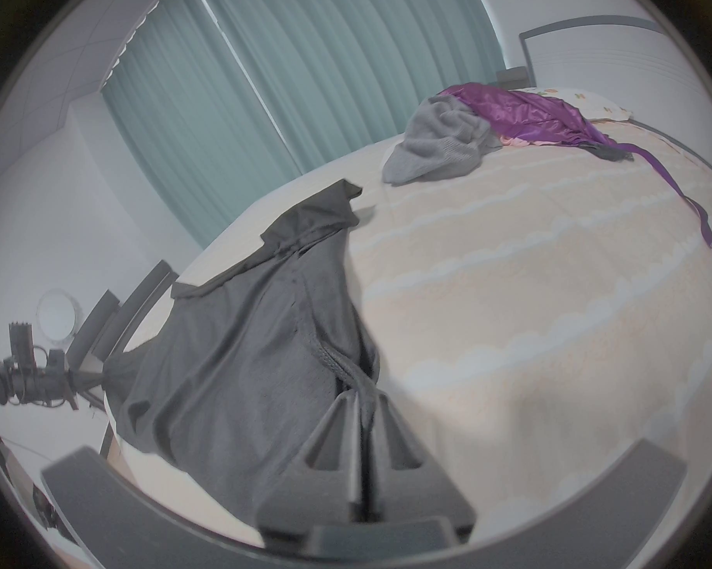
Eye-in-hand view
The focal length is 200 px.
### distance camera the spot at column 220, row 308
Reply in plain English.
24.4 cm.

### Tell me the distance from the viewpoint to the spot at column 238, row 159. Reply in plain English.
Depth: 139.3 cm.

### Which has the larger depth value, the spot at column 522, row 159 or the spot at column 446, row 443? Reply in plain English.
I'd go with the spot at column 522, row 159.

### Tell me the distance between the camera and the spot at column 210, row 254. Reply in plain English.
Roughly 65.3 cm.

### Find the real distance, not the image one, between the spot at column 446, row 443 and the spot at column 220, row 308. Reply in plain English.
28.7 cm or so.

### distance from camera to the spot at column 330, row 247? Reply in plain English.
22.3 cm from the camera.

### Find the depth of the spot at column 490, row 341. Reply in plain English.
The spot at column 490, row 341 sits about 9.5 cm away.

